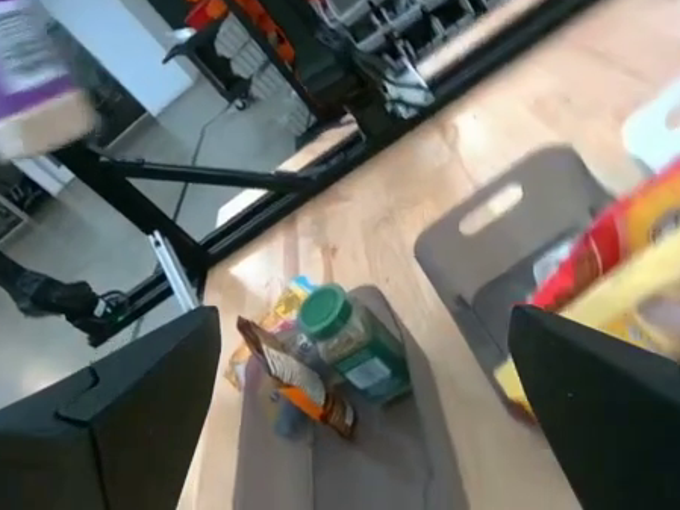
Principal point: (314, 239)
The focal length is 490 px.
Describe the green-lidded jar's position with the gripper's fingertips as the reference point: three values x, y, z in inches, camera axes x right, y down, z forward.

0.8, 2.3, 9.8

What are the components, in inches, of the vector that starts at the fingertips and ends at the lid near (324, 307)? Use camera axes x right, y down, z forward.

-0.2, 1.2, 9.7

